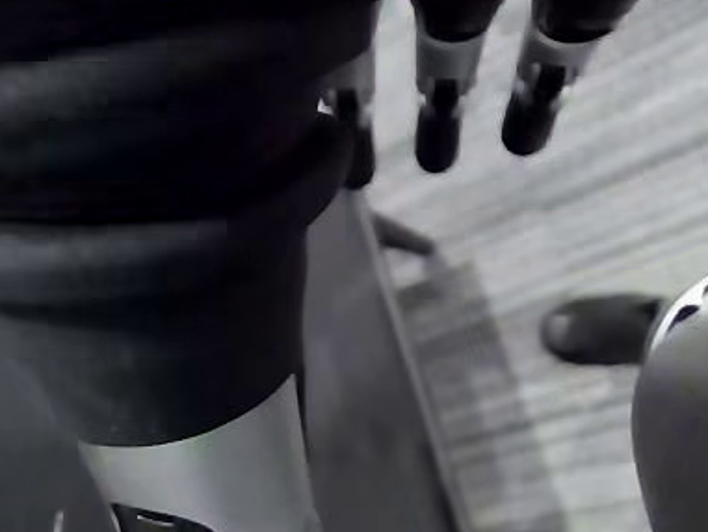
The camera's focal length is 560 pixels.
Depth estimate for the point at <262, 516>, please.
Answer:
It's 8.1 cm away.
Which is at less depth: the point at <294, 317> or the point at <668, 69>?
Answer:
The point at <294, 317> is nearer the lens.
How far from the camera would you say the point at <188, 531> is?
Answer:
I'd say 7.7 cm.
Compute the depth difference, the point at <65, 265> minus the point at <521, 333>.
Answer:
Roughly -53.9 cm.
